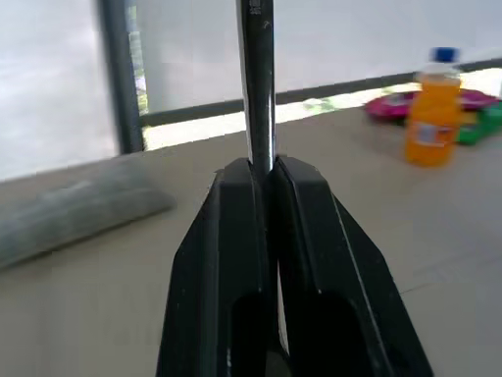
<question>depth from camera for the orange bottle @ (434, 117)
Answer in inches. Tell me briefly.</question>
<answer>The orange bottle @ (434, 117) sits 19.9 inches from the camera.</answer>
